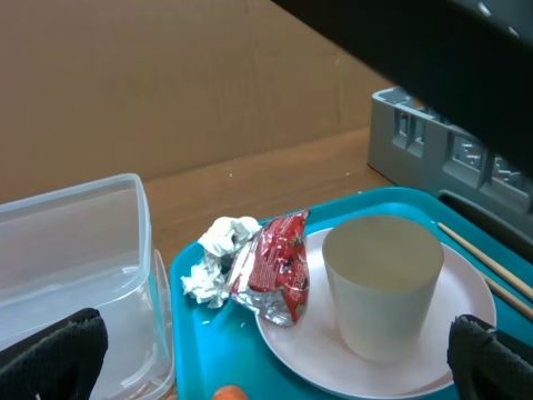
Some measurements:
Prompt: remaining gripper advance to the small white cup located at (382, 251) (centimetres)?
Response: 12.3

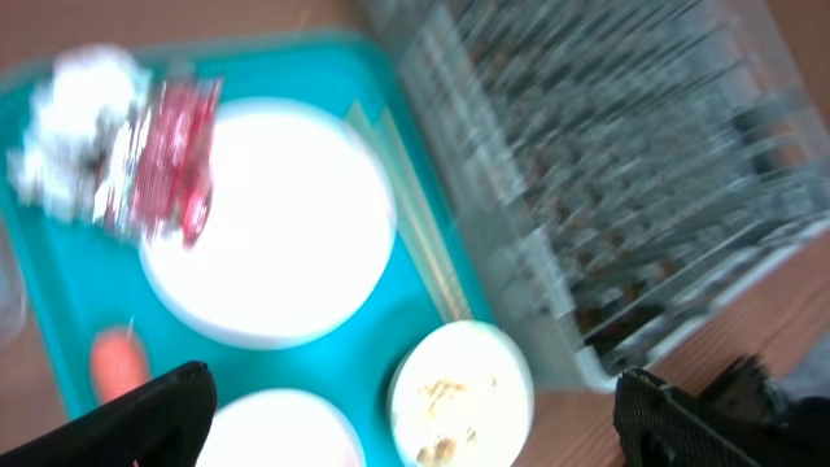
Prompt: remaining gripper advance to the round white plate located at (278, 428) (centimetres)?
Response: 11.7

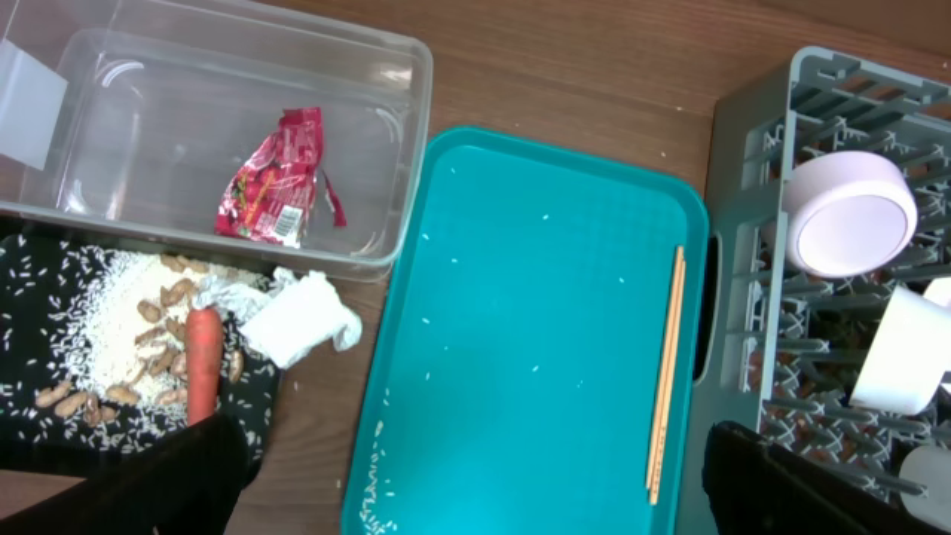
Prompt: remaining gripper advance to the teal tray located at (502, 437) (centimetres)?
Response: 26.3

